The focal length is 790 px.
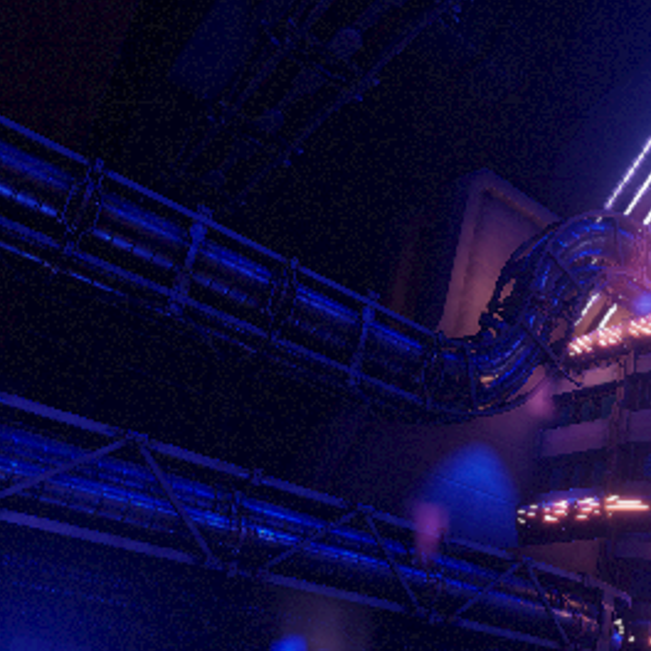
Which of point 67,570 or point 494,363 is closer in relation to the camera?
point 67,570

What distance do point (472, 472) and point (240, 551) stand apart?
59.1 ft

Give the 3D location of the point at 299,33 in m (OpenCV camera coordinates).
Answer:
(-0.39, -7.94, 24.41)

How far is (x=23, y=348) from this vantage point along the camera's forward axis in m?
38.7

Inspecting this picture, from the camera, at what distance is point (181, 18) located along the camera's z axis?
50.8 metres

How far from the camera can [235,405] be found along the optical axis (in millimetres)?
41681

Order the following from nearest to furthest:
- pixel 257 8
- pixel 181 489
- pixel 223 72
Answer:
1. pixel 181 489
2. pixel 257 8
3. pixel 223 72

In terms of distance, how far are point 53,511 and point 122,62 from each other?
43310 mm

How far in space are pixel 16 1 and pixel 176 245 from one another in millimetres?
15105

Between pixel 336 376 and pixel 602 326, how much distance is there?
18.3m

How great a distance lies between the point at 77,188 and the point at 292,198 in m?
38.1

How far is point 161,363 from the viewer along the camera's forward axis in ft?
136

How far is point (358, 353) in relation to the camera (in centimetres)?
2261

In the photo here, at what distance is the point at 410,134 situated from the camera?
212ft

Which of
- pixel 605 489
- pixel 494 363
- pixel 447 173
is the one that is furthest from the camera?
pixel 447 173

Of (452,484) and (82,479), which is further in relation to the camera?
(452,484)

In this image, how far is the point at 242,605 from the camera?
57.1ft

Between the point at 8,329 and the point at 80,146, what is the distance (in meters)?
7.13

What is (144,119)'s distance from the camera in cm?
4957

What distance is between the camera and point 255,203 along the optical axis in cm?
5180

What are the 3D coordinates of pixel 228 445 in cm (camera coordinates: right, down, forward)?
(-436, 599, 3926)

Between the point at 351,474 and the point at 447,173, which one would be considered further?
the point at 447,173

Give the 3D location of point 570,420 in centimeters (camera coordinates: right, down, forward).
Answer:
(1086, 419, 3329)
